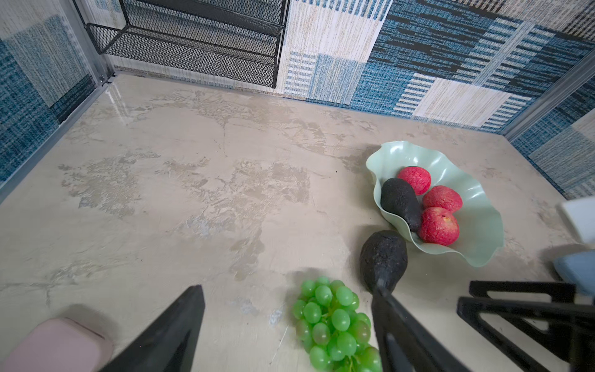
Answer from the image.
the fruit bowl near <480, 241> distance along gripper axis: 188 millimeters
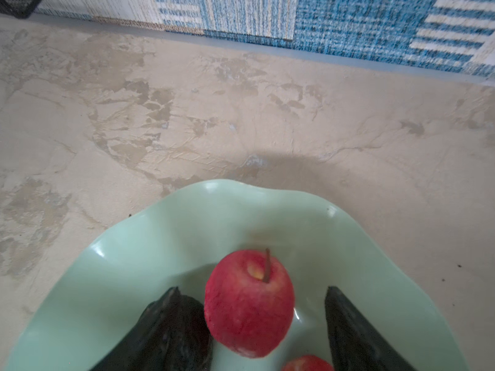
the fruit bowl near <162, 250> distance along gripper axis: 45 millimeters
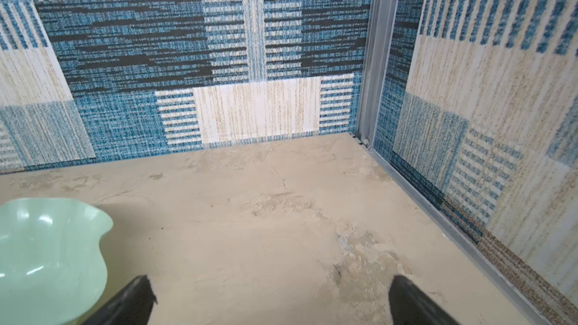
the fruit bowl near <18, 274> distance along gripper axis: 112 millimeters
